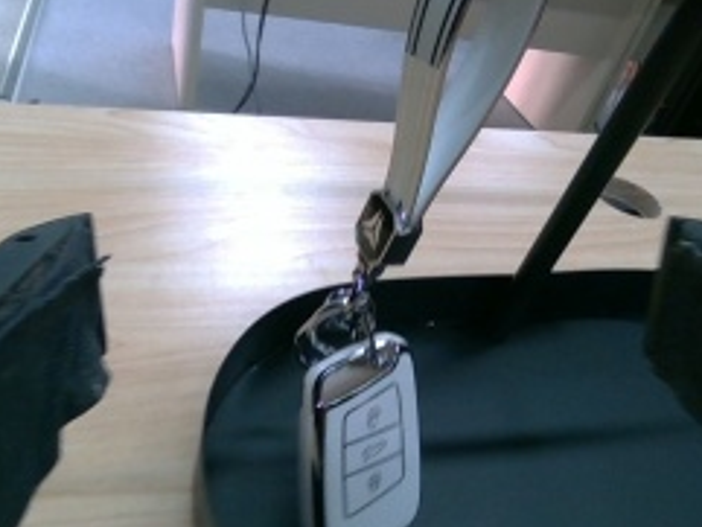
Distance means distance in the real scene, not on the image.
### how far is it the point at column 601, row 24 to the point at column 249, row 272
1683 millimeters.

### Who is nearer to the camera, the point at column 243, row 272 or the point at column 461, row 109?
The point at column 461, row 109.

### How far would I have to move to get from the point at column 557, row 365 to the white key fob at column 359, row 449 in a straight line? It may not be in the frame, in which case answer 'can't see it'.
140 millimeters.

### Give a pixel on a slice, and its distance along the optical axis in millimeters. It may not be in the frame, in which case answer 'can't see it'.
can't see it

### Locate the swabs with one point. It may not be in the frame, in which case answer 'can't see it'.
can't see it

